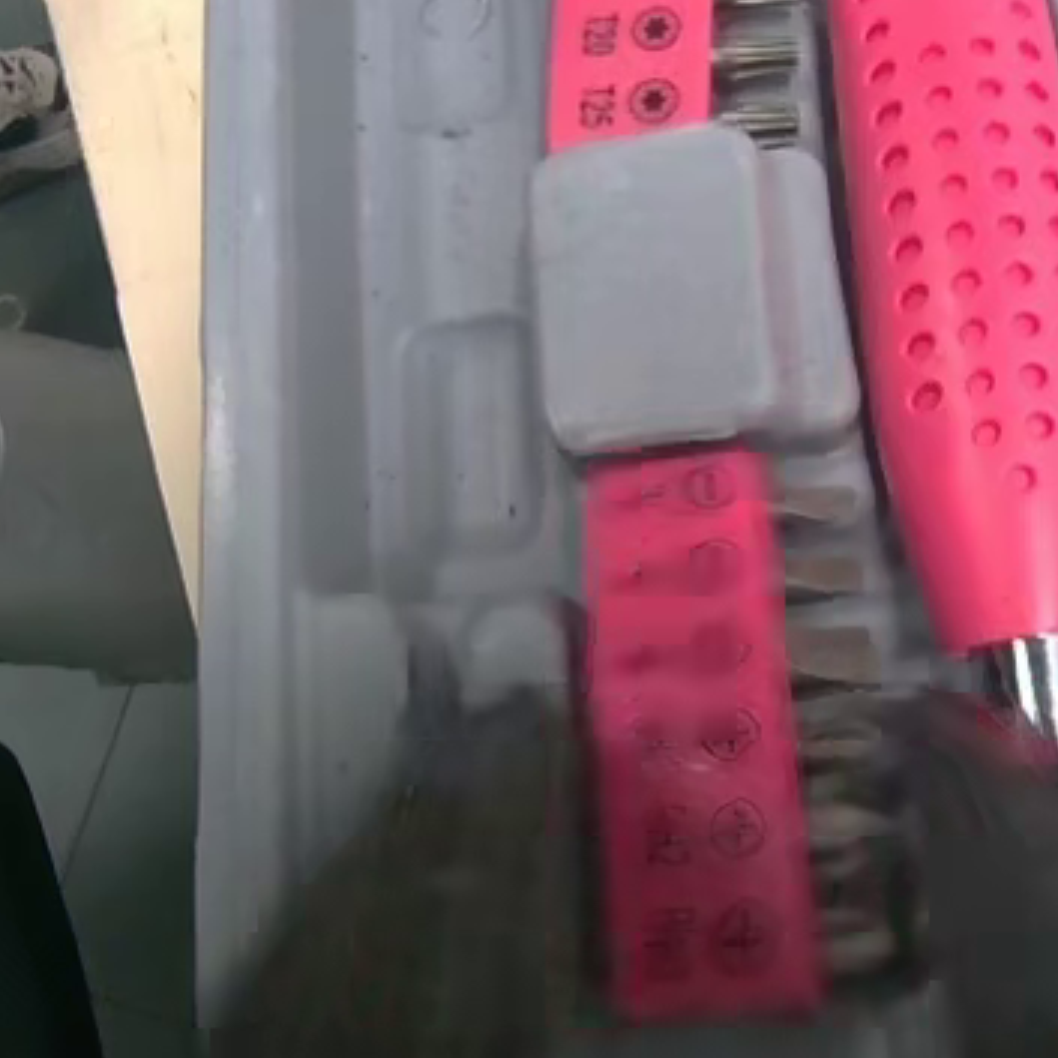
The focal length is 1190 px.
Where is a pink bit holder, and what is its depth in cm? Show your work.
Pixel: (702, 780)
Endpoints: (669, 456), (719, 1015)
Apparent size = sqrt((719 - 669)^2 + (1015 - 456)^2) = 561 px
Physical size ≈ 4.7 cm
Distance from the camera = focal length * physical size / apparent size = 1190 * 4.7 / 561 = 10.0 cm
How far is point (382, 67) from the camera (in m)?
0.129
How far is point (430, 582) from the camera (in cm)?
11.6
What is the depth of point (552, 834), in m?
0.077
